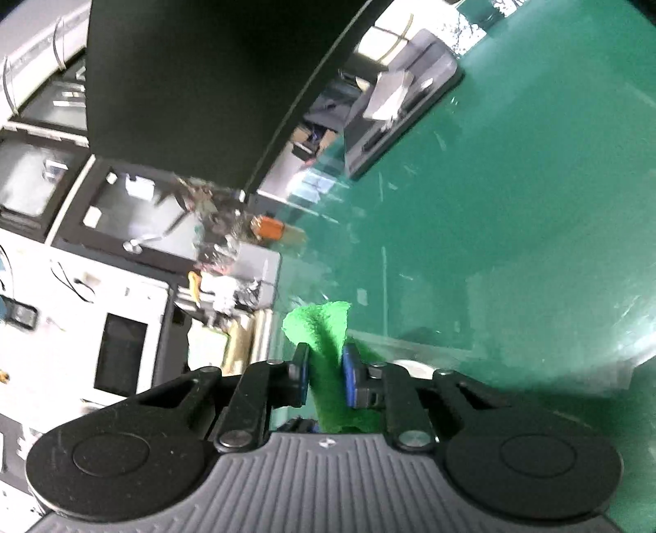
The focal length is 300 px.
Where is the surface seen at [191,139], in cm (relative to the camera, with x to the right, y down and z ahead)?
(-19.5, -20.6, 38.8)

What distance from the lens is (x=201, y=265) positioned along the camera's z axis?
2.123 feet

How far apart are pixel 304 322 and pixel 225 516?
4.62 inches

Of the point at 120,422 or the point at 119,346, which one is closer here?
the point at 120,422

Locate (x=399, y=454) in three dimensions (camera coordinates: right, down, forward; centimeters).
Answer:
(1.5, 3.4, 5.2)

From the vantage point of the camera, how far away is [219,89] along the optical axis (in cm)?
31.4

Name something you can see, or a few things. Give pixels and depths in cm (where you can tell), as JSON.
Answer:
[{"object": "green cloth", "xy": [324, 349], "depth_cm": 13.9}, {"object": "dark tray", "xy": [371, 151], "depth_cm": 36.5}, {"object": "bowl", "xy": [414, 367]}]

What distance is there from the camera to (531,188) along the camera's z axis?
6.59 inches

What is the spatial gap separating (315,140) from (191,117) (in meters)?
1.627

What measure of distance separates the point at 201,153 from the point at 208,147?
0.018 meters

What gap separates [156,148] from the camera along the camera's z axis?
396mm

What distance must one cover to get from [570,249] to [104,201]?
1.461m

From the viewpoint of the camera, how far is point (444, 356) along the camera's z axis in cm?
20.6

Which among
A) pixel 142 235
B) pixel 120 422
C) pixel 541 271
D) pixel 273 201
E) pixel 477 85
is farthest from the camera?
pixel 273 201

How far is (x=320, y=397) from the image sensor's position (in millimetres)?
120

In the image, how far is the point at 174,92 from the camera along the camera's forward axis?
12.14 inches

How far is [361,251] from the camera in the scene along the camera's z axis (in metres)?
0.351

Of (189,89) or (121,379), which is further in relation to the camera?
(121,379)
